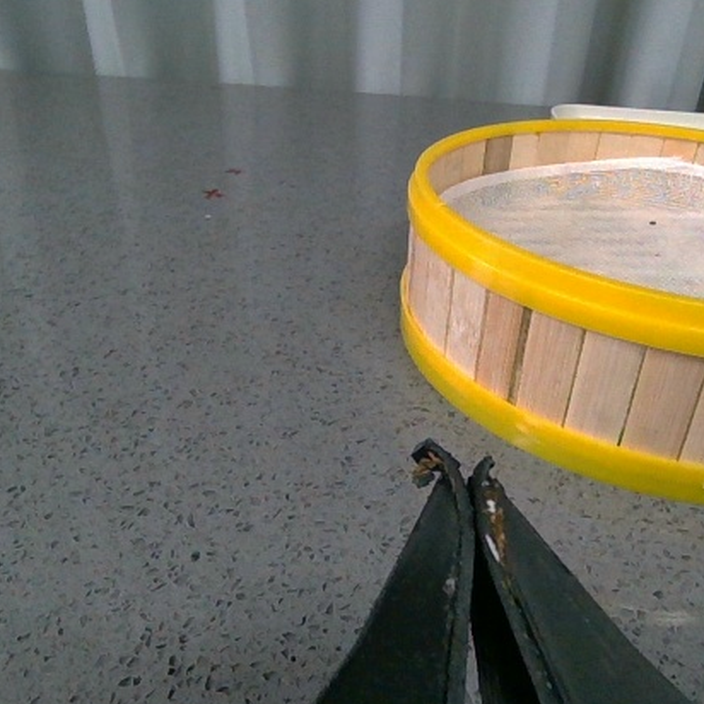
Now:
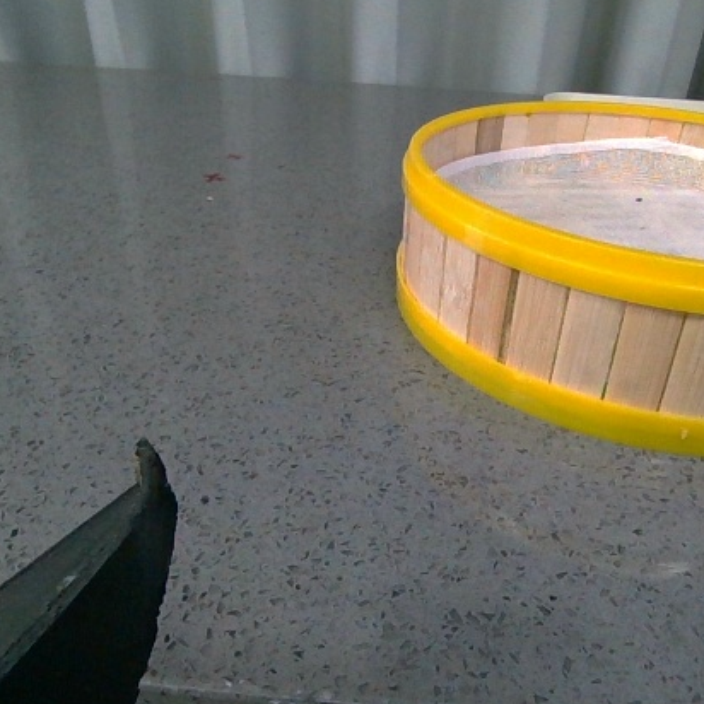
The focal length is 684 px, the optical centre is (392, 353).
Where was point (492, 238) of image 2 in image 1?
[502, 273]
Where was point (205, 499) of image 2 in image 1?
[196, 555]
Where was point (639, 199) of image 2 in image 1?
[653, 222]
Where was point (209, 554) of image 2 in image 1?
[198, 619]
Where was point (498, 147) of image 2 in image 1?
[506, 167]
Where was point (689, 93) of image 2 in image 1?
[700, 102]
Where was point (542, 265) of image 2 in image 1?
[556, 305]
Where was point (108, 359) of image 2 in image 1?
[97, 394]
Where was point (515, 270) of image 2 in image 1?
[527, 309]
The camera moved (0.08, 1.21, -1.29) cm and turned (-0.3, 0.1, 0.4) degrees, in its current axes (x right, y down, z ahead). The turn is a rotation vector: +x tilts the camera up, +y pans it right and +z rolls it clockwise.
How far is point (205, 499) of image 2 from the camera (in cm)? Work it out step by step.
In image 1: (196, 555)
Lens distortion: small
Corrected for the turn = (196, 555) rotated by (0.3, -0.1, -0.4) degrees = (196, 553)
Parallax in y = 553 - 499 = 54 px
Pixels from centre = 553 - 353 = 200 px
Depth = (focal length · move down - pixels from centre · move ahead) / parallax = (684 · 1.21 - 200 · (-1.29)) / 54 = (827.64 - (-258)) / 54 = 1085.64 / 54 = 20.1 cm
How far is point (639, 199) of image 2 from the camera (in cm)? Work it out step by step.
In image 1: (653, 222)
Lens distortion: small
Corrected for the turn = (653, 222) rotated by (0.3, -0.1, -0.4) degrees = (651, 217)
Parallax in y = 217 - 199 = 18 px
Pixels from centre = 217 - 353 = -136 px
Depth = (focal length · move down - pixels from centre · move ahead) / parallax = (684 · 1.21 - (-136) · (-1.29)) / 18 = (827.64 - 175.44) / 18 = 652.2 / 18 = 36.2 cm
